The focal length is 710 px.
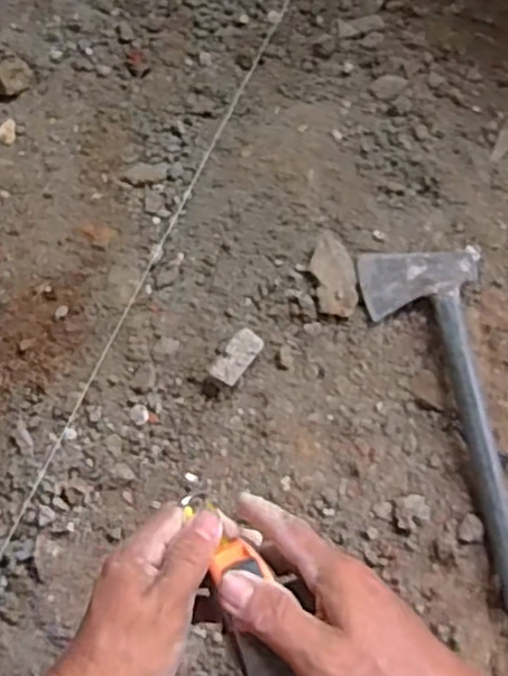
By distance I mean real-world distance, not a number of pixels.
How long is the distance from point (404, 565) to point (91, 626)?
0.29 metres

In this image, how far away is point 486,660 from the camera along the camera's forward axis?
58.0 cm

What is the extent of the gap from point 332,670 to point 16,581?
1.059 ft

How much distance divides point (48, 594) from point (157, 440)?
141mm

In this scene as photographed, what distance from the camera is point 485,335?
61.4 centimetres

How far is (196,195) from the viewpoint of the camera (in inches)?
23.76

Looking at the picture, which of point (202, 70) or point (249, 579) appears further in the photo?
point (202, 70)

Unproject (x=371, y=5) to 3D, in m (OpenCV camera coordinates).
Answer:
(0.110, -0.312, 0.629)

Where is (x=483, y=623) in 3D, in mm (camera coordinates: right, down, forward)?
(174, 214, 585)

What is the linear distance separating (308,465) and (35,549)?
8.87 inches

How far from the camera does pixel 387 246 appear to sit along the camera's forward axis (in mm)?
608

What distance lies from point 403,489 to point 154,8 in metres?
0.48

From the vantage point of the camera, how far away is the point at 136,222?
1.974 ft

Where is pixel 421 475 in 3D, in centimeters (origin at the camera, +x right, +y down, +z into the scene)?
(13.2, 10.6, 59.1)

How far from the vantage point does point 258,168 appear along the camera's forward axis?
23.91 inches

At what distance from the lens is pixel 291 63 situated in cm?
62.4

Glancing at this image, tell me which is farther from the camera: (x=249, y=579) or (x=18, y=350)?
(x=18, y=350)

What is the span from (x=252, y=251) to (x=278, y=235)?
26 mm

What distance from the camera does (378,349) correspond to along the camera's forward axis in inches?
23.71

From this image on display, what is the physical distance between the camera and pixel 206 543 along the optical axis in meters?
0.41
